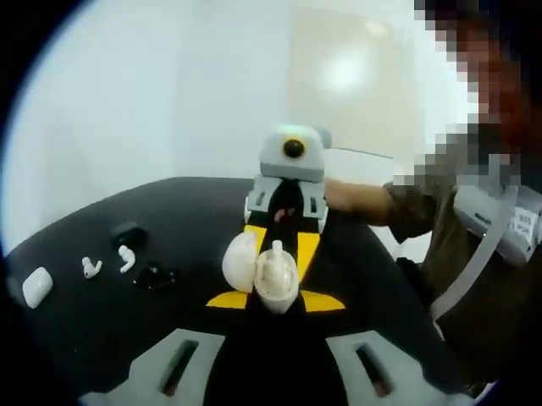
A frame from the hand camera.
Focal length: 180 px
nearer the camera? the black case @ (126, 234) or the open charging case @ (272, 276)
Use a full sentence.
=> Checking the black case @ (126, 234) against the open charging case @ (272, 276), the one with less depth is the open charging case.
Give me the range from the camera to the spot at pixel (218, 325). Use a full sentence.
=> Along the camera's viewing axis, the spot at pixel (218, 325) is 70 mm out.
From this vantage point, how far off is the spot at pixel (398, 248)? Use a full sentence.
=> From the viewpoint of this photo, the spot at pixel (398, 248) is 695 mm away.
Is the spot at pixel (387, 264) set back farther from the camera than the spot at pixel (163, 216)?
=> Nope
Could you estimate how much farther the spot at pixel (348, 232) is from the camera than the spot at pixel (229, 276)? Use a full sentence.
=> Along the optical axis, the spot at pixel (348, 232) is offset behind the spot at pixel (229, 276) by 164 mm.
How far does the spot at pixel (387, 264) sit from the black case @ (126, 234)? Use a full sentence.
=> Measured point to point, the black case @ (126, 234) and the spot at pixel (387, 264) are 337 mm apart.
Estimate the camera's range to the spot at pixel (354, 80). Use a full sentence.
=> The estimated depth of the spot at pixel (354, 80) from the camera is 527 mm.
